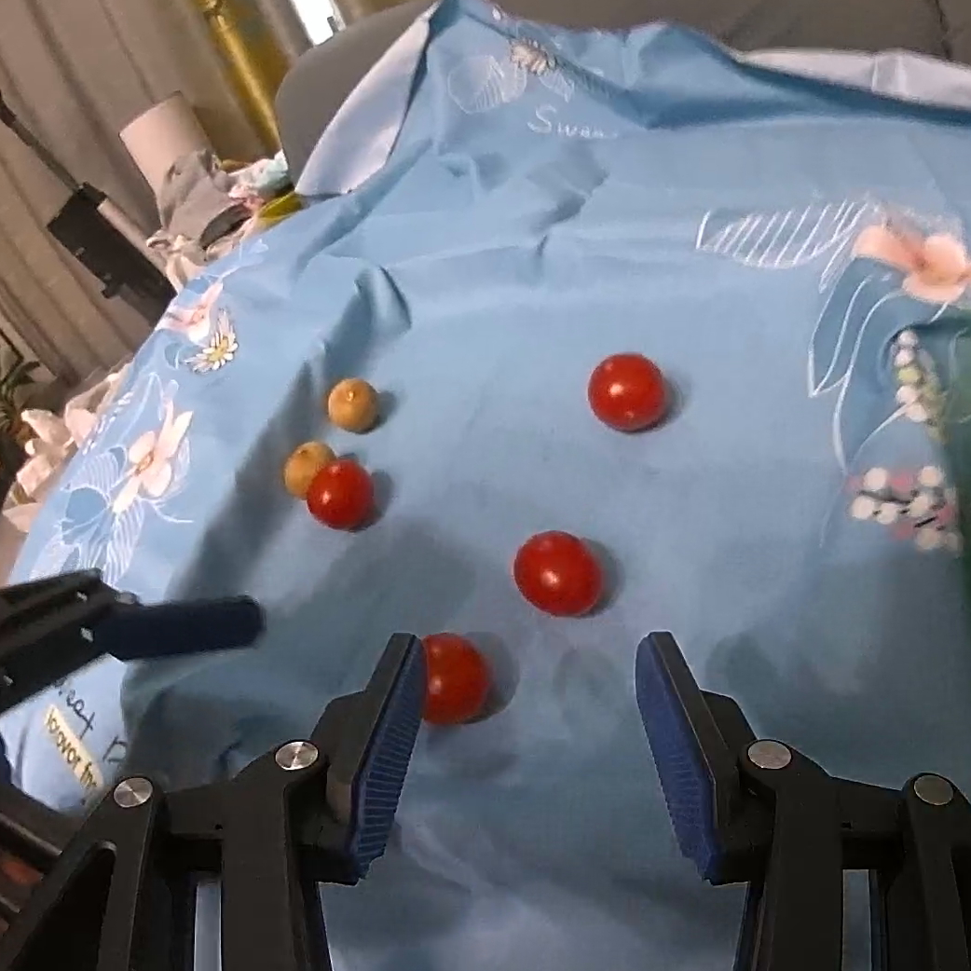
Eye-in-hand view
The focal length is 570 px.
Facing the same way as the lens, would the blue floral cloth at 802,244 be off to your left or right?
Right
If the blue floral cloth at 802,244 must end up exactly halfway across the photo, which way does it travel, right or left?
Left
